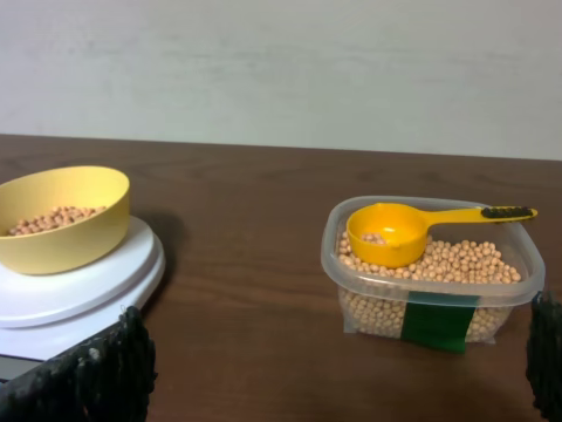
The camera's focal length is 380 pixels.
<question>Which direction, left or right, aligns the end effector with the bowl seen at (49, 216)?</question>
<answer>Left</answer>
<question>Give me the fingertip distance to the tub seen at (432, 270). Round it.</question>
<answer>Approximately 21 cm</answer>
<question>The bowl: still ahead of the fingertips after they advance 10 cm in the direction they face?</question>
<answer>Yes</answer>
